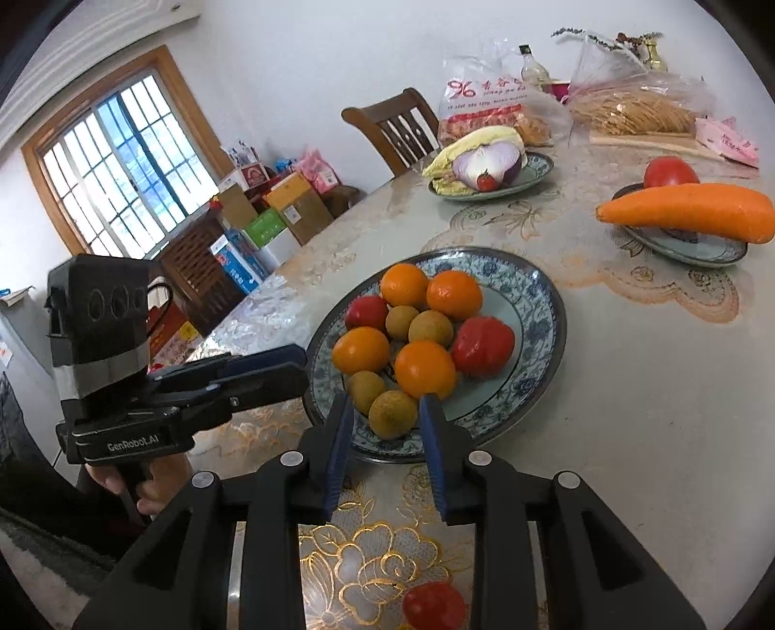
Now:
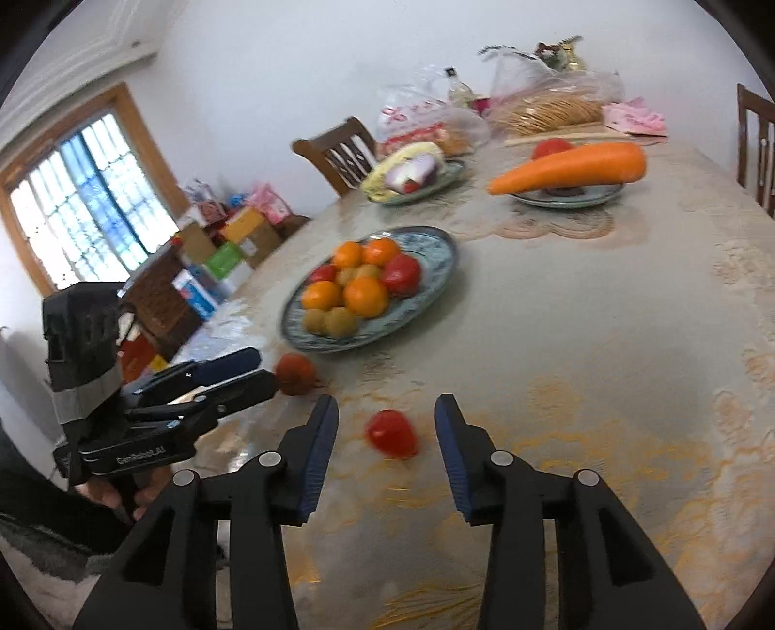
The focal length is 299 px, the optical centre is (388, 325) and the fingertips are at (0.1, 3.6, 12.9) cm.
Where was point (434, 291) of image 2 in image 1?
[531, 383]
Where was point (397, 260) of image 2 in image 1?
[478, 323]
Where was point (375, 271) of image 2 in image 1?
[442, 327]
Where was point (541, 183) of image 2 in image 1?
[663, 220]
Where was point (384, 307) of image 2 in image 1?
[452, 393]
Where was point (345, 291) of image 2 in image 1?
[396, 357]
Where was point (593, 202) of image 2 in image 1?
[720, 263]
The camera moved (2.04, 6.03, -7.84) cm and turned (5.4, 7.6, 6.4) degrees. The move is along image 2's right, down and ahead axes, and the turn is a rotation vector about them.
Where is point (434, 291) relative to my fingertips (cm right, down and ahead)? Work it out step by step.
Match in image 1: (531, 383)
Lens distortion: small
Corrected for the turn = (531, 383) rotated by (-5.4, -7.6, -6.4) degrees = (494, 395)
Shift in y = 395 − 291 = 104 px
Pixels from centre = 395 − 325 = 70 px
Depth = (focal length × move down − pixels from centre × move ahead) / shift = (299 × 6.03 − 70 × (-7.84)) / 104 = (1802.97 − (-548.8)) / 104 = 2351.77 / 104 = 22.6 cm
Right of the camera = (x − centre x) × depth / focal length = (434 − 388) × 22.6 / 299 = 3.5 cm
Down from the camera = (y − centre y) × depth / focal length = (291 − 325) × 22.6 / 299 = -2.6 cm
From the fingertips = (right, down, depth) − fingertips = (3.5, -2.6, 22.6) − (0.1, 3.6, 12.9) = (3.4, -6.2, 9.7) cm
Between the fingers? no
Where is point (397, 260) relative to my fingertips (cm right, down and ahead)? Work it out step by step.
Match in image 1: (478, 323)
Lens distortion: small
Corrected for the turn = (478, 323) rotated by (-5.4, -7.6, -6.4) degrees = (437, 343)
Shift in y = 343 − 260 = 83 px
Pixels from centre = 343 − 325 = 18 px
Depth = (focal length × move down − pixels from centre × move ahead) / shift = (299 × 6.03 − 18 × (-7.84)) / 83 = (1802.97 − (-141.12)) / 83 = 1944.09 / 83 = 23.4 cm
Right of the camera = (x − centre x) × depth / focal length = (397 − 388) × 23.4 / 299 = 0.7 cm
Down from the camera = (y − centre y) × depth / focal length = (260 − 325) × 23.4 / 299 = -5.1 cm
From the fingertips = (right, down, depth) − fingertips = (0.7, -5.1, 23.4) − (0.1, 3.6, 12.9) = (0.6, -8.7, 10.5) cm
Between the fingers? no
